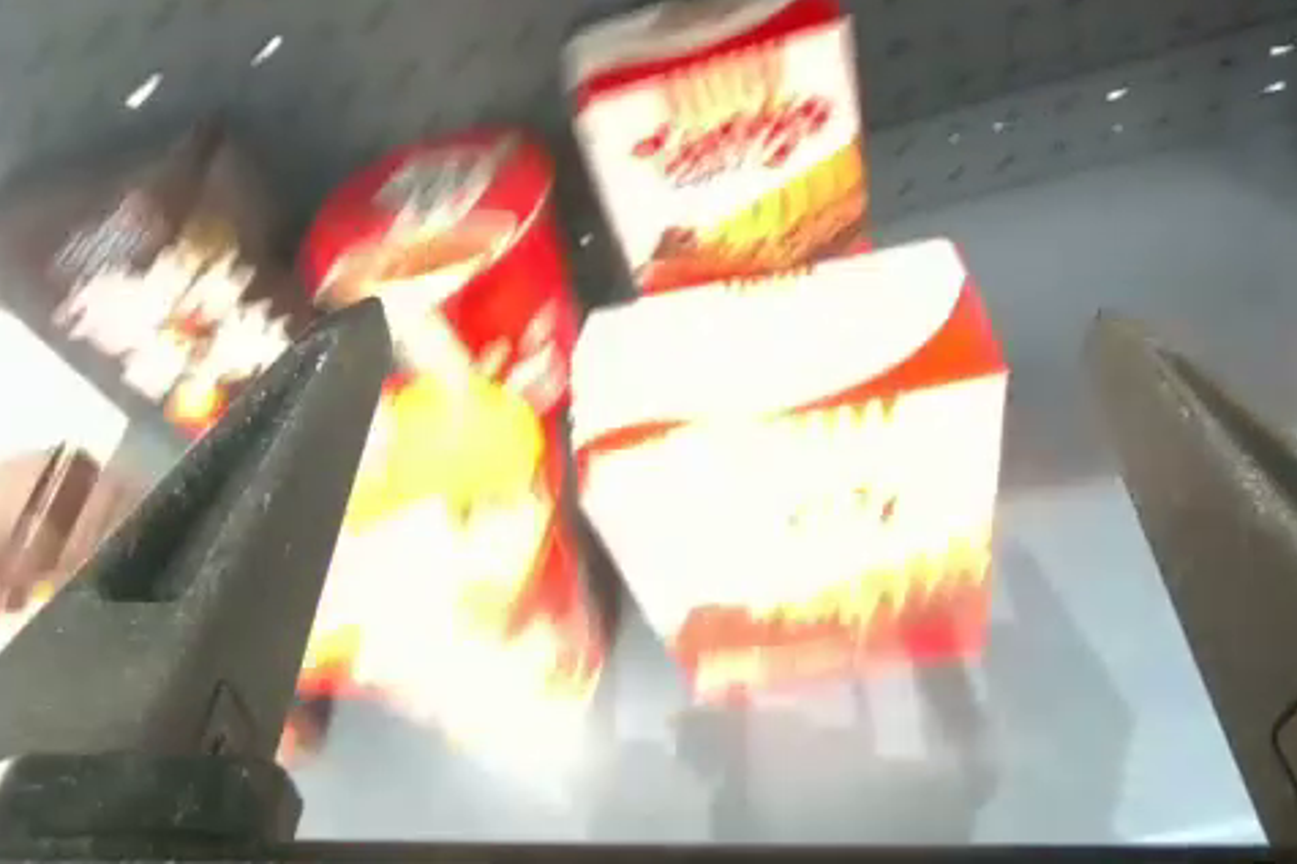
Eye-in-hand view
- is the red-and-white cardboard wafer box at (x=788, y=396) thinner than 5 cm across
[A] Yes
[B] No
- [B] No
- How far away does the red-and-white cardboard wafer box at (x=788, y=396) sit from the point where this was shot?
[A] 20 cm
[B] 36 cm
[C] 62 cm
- [A] 20 cm
